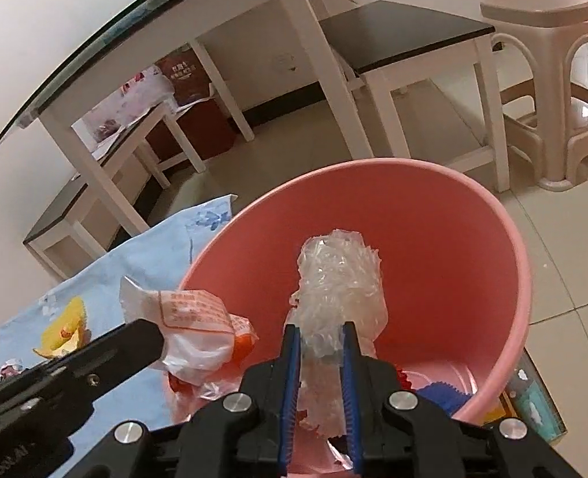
- Report the depth value at pixel [34, 237].
A. 0.586 m B. 1.697 m C. 0.997 m D. 2.888 m
- C
- Tell me the distance from the viewpoint to pixel [44, 440].
A. 0.032 m B. 0.015 m C. 0.068 m D. 0.007 m
- C
- Distance from camera: which is greater, pixel [448, 123] or pixel [371, 90]?
A. pixel [371, 90] B. pixel [448, 123]
- B
- Please tell me whether pixel [418, 64] or pixel [254, 464] is farther from the camera.
A. pixel [254, 464] B. pixel [418, 64]
- B
